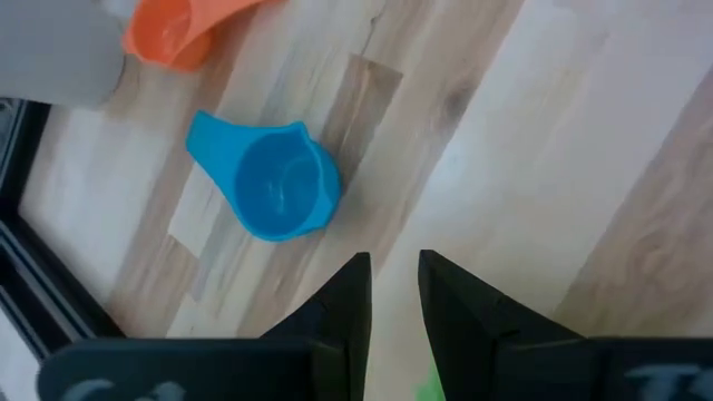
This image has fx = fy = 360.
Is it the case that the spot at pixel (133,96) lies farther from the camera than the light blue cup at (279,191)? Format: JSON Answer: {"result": true}
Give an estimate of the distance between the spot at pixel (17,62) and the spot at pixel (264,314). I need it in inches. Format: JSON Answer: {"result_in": 10.4}
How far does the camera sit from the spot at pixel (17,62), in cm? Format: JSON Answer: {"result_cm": 26.9}
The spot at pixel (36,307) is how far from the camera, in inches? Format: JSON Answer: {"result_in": 14.2}
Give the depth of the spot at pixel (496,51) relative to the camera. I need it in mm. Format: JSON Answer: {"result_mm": 191}
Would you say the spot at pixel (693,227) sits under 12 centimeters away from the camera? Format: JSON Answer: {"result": false}
